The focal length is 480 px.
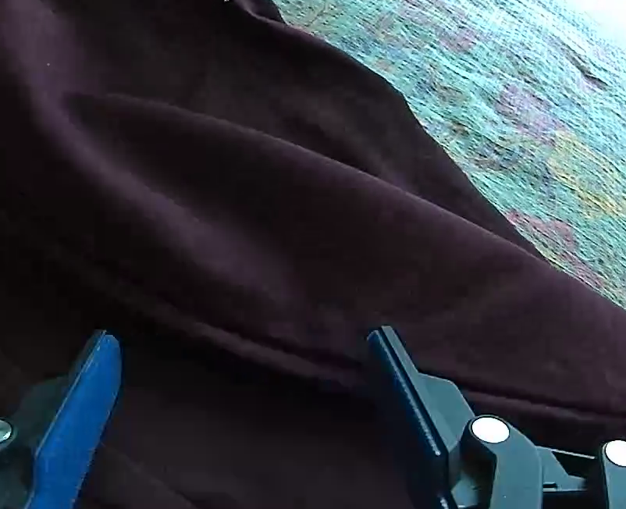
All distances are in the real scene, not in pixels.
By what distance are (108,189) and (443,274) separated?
111 mm

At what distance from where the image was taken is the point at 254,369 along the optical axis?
0.134 m

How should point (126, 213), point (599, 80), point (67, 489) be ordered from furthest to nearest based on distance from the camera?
point (599, 80)
point (126, 213)
point (67, 489)

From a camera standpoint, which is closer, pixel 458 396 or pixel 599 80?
pixel 458 396

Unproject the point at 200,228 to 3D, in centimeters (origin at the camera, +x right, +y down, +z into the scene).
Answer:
(-3.3, -0.8, 13.9)

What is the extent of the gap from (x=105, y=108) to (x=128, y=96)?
1.0 cm

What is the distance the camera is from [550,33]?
35.6 centimetres

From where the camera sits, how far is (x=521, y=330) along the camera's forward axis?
0.541 feet

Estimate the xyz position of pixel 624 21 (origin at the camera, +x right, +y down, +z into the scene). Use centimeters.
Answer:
(49.5, -33.4, 55.8)

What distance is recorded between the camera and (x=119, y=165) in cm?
14.0

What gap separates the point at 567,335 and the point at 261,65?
0.169 meters

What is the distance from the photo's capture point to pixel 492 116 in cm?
25.5

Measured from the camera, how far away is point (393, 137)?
0.664 feet

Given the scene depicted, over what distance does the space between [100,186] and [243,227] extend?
0.147 feet

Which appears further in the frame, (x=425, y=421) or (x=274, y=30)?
(x=274, y=30)

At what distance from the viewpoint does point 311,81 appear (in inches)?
7.79

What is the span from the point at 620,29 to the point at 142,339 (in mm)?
696

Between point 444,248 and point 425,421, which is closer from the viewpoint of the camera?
point 425,421

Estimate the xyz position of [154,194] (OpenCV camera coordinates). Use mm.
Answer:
(-48, -18, 139)

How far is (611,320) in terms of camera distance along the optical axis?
18.1cm

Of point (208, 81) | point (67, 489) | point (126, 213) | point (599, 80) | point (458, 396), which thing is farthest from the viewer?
point (599, 80)

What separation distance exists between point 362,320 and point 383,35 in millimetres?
175

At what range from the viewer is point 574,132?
0.289 metres
